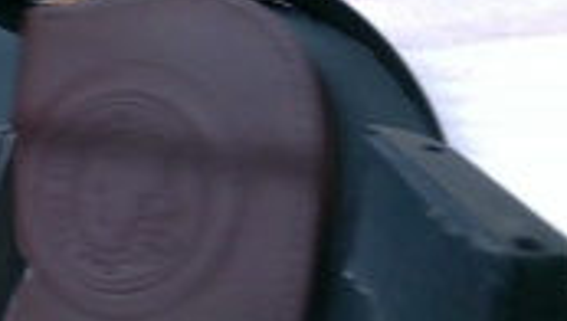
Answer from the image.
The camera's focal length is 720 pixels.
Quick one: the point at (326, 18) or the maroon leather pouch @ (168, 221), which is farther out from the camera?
The point at (326, 18).
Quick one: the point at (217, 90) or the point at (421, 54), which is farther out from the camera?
The point at (421, 54).
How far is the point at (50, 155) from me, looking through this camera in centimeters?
17.3 cm.
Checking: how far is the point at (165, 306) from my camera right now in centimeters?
16.3 cm.
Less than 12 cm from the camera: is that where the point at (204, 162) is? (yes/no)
No.
